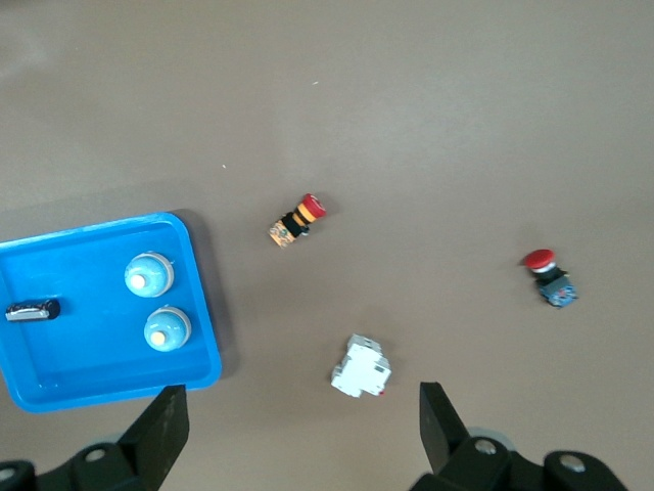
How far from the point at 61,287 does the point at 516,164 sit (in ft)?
2.23

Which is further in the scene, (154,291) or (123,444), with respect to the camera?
(154,291)

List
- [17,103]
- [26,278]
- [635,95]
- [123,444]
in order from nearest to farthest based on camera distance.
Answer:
1. [123,444]
2. [635,95]
3. [17,103]
4. [26,278]

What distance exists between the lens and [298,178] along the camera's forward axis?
0.55 metres

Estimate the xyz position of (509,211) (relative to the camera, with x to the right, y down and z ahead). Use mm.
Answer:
(249, -50, 544)

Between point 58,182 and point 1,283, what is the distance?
0.585ft

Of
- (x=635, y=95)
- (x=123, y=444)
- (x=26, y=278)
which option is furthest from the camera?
(x=26, y=278)

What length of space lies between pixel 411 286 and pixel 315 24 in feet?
1.24

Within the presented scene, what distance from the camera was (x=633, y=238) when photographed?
54.3 centimetres

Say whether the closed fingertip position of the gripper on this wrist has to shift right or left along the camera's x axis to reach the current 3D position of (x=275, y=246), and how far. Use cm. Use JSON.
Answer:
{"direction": "left", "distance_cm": 6.6}

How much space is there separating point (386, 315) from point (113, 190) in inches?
17.00

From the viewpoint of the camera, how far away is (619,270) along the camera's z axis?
55.3 cm

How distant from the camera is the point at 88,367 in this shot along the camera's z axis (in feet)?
2.00

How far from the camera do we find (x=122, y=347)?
1.976 feet

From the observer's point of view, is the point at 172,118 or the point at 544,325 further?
the point at 544,325

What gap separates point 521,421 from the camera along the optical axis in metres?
0.60

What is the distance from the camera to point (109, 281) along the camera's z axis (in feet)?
1.92

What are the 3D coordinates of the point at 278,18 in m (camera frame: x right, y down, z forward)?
(-0.066, -0.296, 0.509)

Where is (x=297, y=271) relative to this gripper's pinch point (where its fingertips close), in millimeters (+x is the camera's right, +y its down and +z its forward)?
(-35, -25, 410)

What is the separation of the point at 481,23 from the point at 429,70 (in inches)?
3.34

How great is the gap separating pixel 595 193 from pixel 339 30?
407mm

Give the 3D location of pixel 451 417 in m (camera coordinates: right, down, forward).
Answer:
(0.037, 0.052, 0.121)

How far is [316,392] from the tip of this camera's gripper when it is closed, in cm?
47.5

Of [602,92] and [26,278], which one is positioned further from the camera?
[26,278]

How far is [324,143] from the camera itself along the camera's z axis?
53.7 centimetres

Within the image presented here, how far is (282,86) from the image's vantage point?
525 millimetres

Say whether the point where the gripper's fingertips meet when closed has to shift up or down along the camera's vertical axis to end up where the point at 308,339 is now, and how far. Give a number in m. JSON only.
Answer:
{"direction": "down", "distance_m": 0.078}
